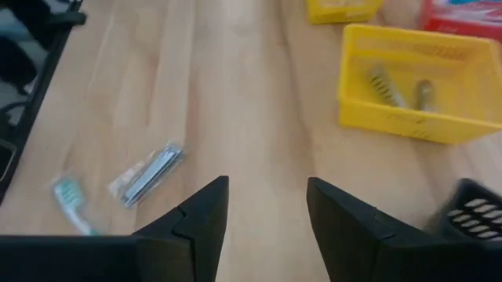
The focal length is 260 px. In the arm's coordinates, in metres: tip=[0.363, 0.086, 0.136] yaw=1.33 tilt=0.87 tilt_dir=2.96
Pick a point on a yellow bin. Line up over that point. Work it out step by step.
Yellow bin: at (453, 61)
Where the gripper would land: (271, 239)
Gap right in the image ≈ 0.213 m
Gap up in the image ≈ 0.183 m
Image right, in the arm's axes = (cos(yaw), sin(yaw)) = (cos(1.33), sin(1.33)) = (0.238, 0.971)
Image up, in the arm's axes = (-sin(yaw), cos(yaw)) = (-0.971, 0.238)
Move = gap right * image right + gap up * image up = 0.213 * (0.238, 0.971) + 0.183 * (-0.971, 0.238) = (-0.127, 0.250) m
Target = tip + move = (0.363, 0.086) + (-0.127, 0.250) = (0.236, 0.336) m
Length of the move = sqrt((-0.127)^2 + 0.250^2) = 0.280 m
Already lined up (within 0.02 m)? 0.280 >= 0.02, so no
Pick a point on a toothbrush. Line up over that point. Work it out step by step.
Toothbrush: at (68, 194)
Where the gripper would land: (271, 239)
Gap right in the image ≈ -0.209 m
Gap up in the image ≈ 0.045 m
Image right, in the arm's axes = (cos(yaw), sin(yaw)) = (cos(1.33), sin(1.33)) = (0.238, 0.971)
Image up, in the arm's axes = (-sin(yaw), cos(yaw)) = (-0.971, 0.238)
Move = gap right * image right + gap up * image up = -0.209 * (0.238, 0.971) + 0.045 * (-0.971, 0.238) = (-0.093, -0.192) m
Target = tip + move = (0.363, 0.086) + (-0.093, -0.192) = (0.270, -0.106) m
Length of the move = sqrt((-0.093)^2 + (-0.192)^2) = 0.213 m
Already lined up (within 0.02 m)? 0.213 >= 0.02, so no
